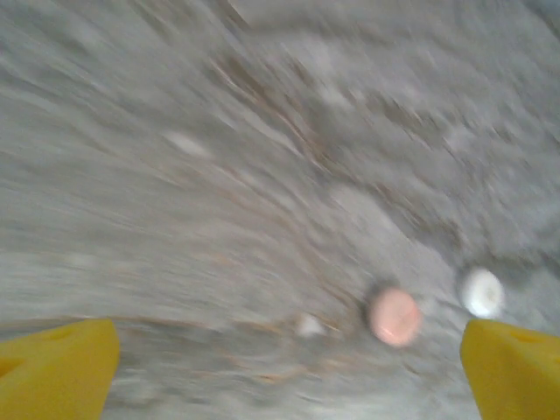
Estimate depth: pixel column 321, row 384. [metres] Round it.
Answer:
0.28 m
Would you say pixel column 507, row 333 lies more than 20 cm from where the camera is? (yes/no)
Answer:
No
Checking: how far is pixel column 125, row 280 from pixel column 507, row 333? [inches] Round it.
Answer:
9 in
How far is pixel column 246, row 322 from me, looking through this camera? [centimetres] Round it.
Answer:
27 cm
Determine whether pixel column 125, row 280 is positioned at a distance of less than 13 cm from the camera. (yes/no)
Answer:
No
